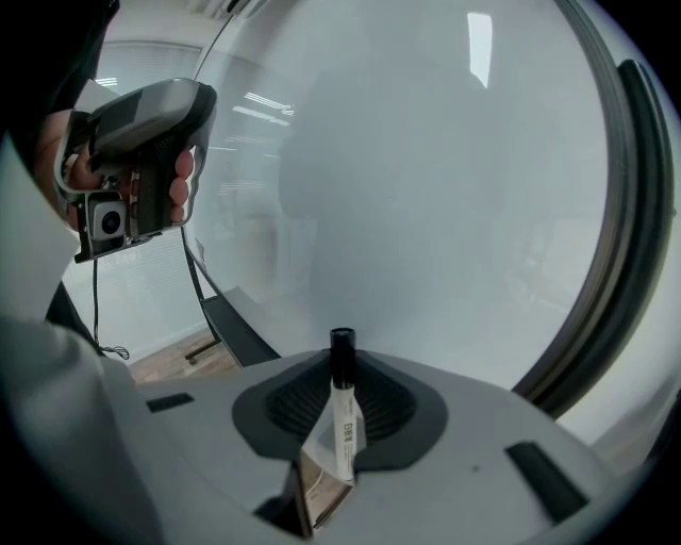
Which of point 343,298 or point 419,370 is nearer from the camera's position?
point 419,370

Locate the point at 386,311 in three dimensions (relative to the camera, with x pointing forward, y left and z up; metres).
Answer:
(0.114, -0.033, -0.029)

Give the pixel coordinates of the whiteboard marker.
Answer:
(344, 420)

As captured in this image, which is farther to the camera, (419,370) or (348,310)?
(348,310)

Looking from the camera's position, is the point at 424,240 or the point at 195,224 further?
the point at 195,224

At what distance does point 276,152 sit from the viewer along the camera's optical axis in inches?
5.11

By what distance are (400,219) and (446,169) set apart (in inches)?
1.50

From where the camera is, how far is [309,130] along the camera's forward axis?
0.345 ft

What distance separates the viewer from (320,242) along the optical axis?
0.130 meters

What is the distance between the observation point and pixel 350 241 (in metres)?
0.114

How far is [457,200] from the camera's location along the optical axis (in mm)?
70

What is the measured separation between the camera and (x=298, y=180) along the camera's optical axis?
0.405 ft

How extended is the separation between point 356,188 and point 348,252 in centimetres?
4.5

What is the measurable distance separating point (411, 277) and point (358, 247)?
1.63 inches

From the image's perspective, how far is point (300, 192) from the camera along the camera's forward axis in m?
0.126

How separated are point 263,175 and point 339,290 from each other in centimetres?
14.6

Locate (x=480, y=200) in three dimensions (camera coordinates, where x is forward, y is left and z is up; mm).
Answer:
(63, -70, 36)

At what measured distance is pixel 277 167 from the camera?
0.133m
